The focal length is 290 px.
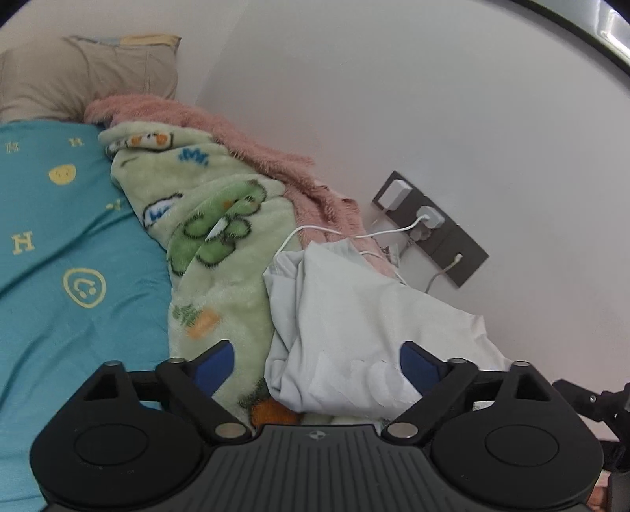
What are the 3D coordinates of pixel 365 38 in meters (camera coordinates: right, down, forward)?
(0.109, -0.557, 0.520)

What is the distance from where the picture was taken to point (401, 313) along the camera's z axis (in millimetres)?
273

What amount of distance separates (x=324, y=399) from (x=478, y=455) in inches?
5.74

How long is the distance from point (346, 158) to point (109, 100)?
26.87 inches

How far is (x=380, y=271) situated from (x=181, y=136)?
0.471 meters

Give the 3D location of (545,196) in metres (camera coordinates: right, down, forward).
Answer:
(0.376, -0.130, 0.369)

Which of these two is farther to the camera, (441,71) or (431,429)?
(441,71)

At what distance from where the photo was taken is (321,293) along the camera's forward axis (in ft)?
0.835

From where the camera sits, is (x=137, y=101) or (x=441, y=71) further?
(x=137, y=101)

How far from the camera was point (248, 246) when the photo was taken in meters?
0.352

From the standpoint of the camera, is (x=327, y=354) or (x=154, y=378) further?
(x=327, y=354)

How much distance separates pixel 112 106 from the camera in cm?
53.4

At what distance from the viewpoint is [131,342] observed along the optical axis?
30.3 centimetres

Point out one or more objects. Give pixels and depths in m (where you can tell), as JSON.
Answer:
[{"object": "beige pillow", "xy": [79, 75]}, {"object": "teal sheet", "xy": [59, 236]}, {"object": "green fleece blanket", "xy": [213, 236], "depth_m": 0.364}, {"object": "fuzzy pink blanket", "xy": [276, 166], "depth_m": 0.476}, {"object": "dark socket panel", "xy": [433, 229], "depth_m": 0.515}]

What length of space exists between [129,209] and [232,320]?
338 mm

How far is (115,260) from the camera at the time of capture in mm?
370

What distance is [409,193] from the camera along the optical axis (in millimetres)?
527

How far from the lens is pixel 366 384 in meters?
0.190
